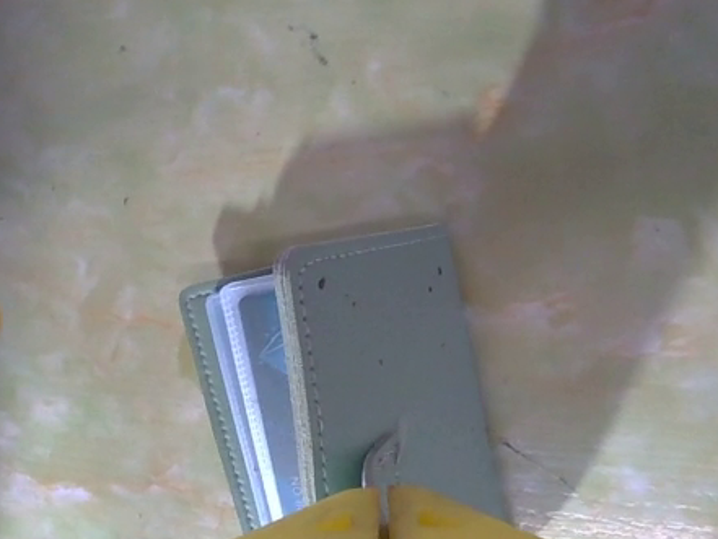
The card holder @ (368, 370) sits 13.6cm from the camera.
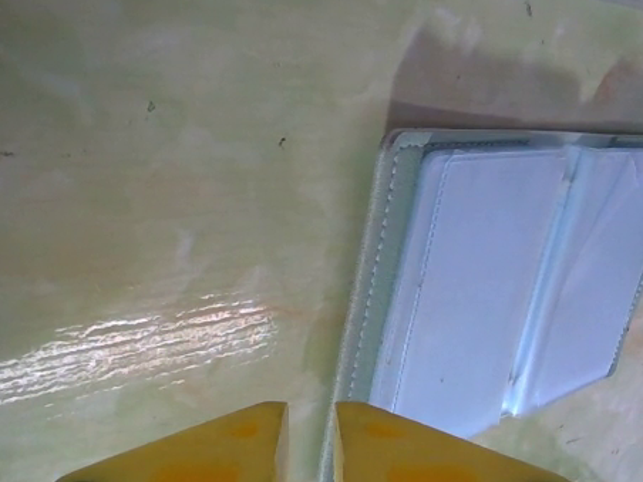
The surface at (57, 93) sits 8.7cm from the camera.
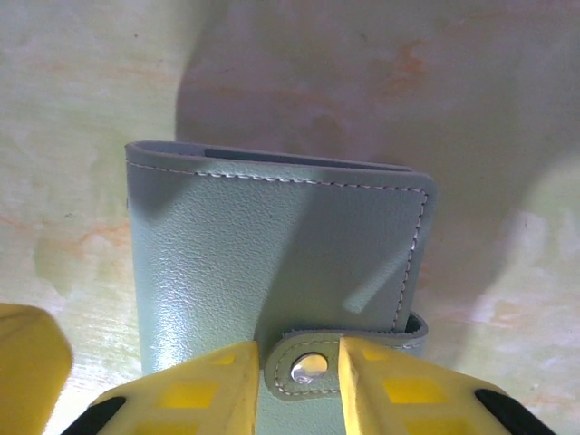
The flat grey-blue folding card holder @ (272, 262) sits 8.2cm from the camera.
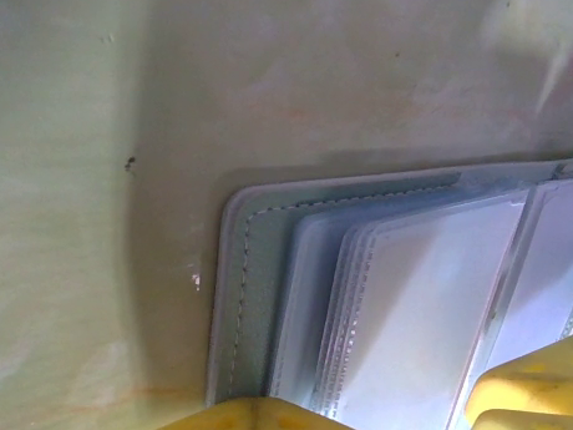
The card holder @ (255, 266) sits 7.9cm from the camera.
